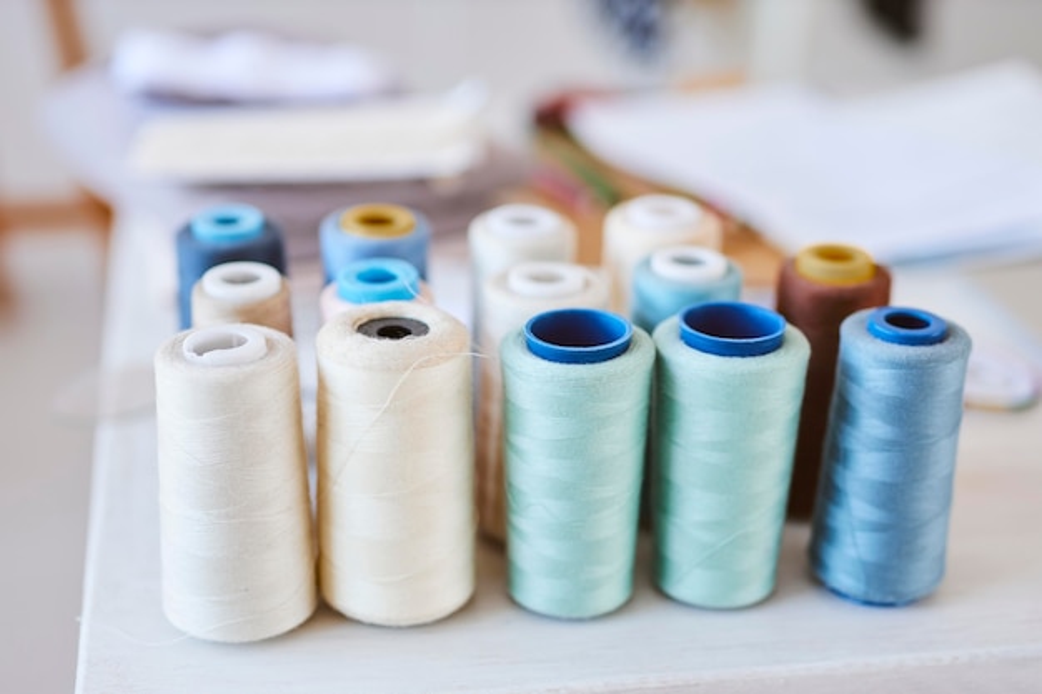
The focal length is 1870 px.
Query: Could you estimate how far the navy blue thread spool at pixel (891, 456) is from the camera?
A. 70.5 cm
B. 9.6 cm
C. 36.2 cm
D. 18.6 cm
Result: A
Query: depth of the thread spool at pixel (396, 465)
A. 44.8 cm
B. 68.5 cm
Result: B
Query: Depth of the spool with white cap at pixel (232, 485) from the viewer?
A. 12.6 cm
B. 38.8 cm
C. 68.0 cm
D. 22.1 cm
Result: C
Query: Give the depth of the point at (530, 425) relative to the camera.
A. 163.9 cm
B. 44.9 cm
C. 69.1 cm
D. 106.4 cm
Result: C
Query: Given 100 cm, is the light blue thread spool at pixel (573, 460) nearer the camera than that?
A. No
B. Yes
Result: B
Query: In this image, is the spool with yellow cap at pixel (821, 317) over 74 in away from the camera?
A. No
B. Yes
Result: A
